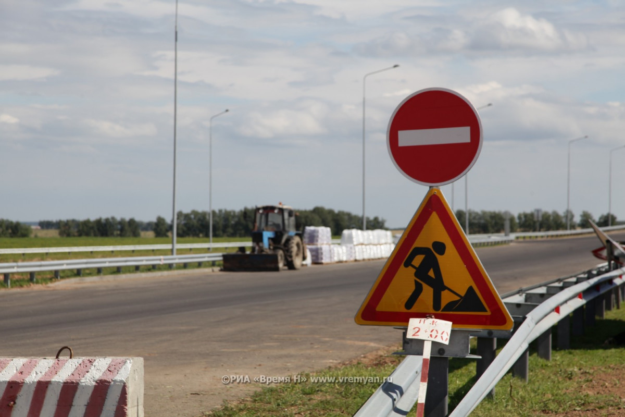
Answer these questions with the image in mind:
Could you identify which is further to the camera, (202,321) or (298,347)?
(202,321)

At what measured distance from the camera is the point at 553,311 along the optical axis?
7562 mm

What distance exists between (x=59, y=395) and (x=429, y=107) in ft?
9.01

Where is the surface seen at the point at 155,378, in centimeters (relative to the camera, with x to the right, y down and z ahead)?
(-169, 183, 775)

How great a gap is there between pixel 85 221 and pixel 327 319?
68768 mm

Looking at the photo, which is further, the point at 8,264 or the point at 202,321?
the point at 8,264

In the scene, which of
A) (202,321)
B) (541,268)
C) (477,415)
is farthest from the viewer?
(541,268)

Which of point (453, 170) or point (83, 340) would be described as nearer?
point (453, 170)

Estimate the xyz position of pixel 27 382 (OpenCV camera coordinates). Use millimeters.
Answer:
(-1690, 1031, 4273)

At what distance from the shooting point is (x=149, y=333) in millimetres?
11328

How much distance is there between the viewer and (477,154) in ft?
13.3

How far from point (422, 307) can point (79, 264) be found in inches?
838

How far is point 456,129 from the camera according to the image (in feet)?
13.6

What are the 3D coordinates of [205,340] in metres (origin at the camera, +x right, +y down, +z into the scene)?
(-1.58, 1.95, 10.65)

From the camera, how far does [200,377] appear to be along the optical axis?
786cm

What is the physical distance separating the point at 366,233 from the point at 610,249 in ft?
90.8

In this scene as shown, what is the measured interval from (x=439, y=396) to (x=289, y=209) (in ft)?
82.6

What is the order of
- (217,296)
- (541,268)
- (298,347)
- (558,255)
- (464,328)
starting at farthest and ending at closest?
1. (558,255)
2. (541,268)
3. (217,296)
4. (298,347)
5. (464,328)

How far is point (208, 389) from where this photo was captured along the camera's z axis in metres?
7.23

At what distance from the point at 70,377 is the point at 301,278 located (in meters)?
20.1

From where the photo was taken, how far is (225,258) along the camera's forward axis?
2828cm

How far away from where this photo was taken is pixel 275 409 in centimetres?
617

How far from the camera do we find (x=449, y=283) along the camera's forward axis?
3.91 m
